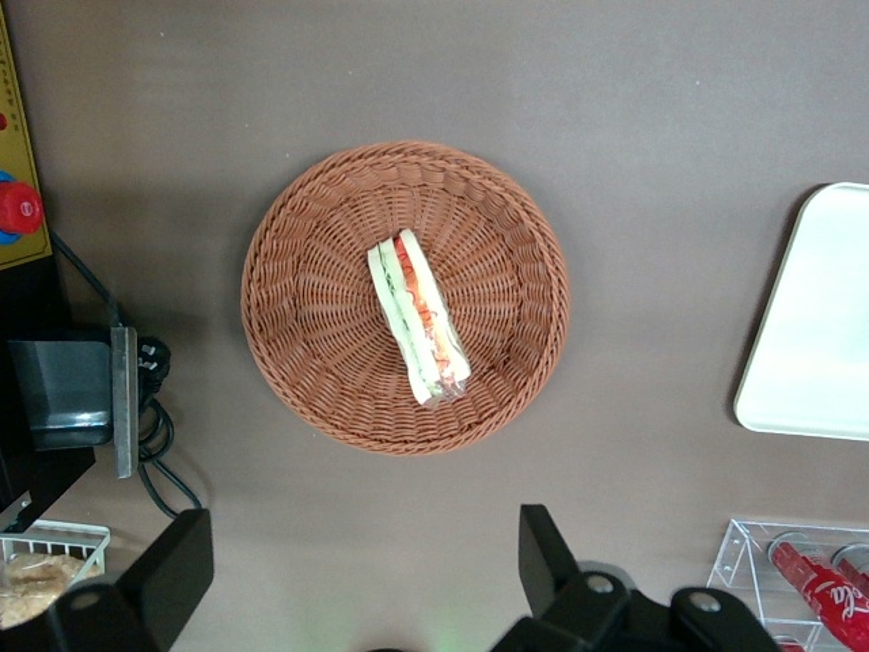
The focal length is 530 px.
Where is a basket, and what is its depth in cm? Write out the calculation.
Location: (293, 258)
Edges: (241, 298), (568, 298)
Apparent span = 568 - 241 = 327 px
True span ≈ 29.1 cm
Depth = focal length · true span / apparent span = 530 · 29.1 / 327 = 47.2 cm
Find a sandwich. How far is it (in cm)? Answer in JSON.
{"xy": [418, 317], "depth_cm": 43.5}
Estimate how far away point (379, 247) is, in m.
0.476
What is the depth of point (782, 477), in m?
0.609
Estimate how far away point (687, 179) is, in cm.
49.0
